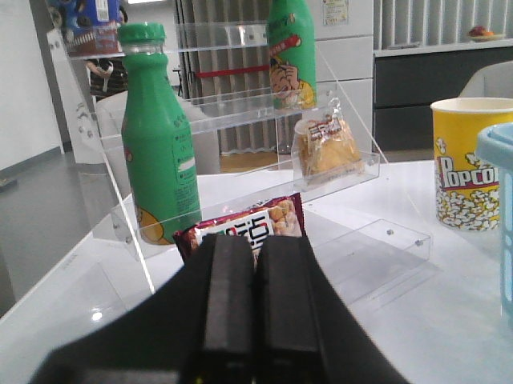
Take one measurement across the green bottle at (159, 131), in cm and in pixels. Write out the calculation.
Real size ≈ 6.4 cm
Opposite edges: (122, 138), (189, 127)
Apparent size = √((189 - 122)² + (138 - 127)²) = 68 px
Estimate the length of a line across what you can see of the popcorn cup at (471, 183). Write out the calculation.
Real size ≈ 19.9 cm
Opposite edges: (471, 98), (471, 230)
Apparent size = 230 - 98 = 132 px
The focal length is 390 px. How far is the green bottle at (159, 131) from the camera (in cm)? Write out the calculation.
Distance = focal length × real size / apparent size = 390 × 6.4 / 68 = 36.7 cm
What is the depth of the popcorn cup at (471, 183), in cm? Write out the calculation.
Distance = focal length × real size / apparent size = 390 × 19.9 / 132 = 58.8 cm
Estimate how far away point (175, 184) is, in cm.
38.0
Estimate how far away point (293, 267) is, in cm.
9.6
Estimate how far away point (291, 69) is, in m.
0.536
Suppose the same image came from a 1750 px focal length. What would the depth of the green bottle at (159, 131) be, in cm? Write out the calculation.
Distance = focal length × real size / apparent size = 1750 × 6.4 / 68 = 164.7 cm
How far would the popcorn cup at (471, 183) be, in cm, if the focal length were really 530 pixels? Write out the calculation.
Distance = focal length × real size / apparent size = 530 × 19.9 / 132 = 79.9 cm
